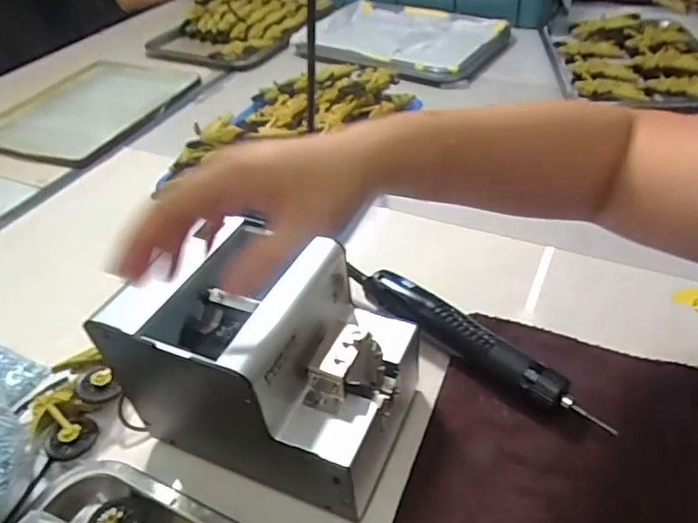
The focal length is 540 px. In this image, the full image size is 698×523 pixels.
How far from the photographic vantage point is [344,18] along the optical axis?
45.08 inches

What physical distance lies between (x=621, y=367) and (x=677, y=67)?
0.608 m

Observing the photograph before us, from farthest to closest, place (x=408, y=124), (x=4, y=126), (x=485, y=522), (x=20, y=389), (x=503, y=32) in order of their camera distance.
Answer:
(x=503, y=32), (x=4, y=126), (x=20, y=389), (x=485, y=522), (x=408, y=124)

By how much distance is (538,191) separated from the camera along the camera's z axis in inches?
13.65

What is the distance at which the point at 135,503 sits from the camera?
394mm

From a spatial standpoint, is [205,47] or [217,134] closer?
[217,134]

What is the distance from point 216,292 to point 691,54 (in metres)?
0.872

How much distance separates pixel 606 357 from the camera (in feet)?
1.494

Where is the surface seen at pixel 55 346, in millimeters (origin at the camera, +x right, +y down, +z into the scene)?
(-363, 105, 690)

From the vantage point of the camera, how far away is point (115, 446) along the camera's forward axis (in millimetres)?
442

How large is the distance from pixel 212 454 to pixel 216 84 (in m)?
0.744

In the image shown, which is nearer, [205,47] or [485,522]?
[485,522]

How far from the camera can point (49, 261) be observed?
67.4 cm

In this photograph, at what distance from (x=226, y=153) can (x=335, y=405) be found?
0.182 metres

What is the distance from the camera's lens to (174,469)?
429mm

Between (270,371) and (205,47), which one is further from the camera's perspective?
(205,47)

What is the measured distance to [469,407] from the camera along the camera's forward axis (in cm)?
42.5

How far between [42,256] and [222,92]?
45.4 centimetres

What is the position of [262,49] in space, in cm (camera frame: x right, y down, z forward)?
(-16.1, -39.7, 101.5)

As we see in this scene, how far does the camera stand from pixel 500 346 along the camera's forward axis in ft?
1.412

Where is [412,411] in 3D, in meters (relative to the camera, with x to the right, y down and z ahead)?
(0.052, 0.123, 0.437)

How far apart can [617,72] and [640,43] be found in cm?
8.2

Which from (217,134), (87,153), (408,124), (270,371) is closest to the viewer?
(408,124)
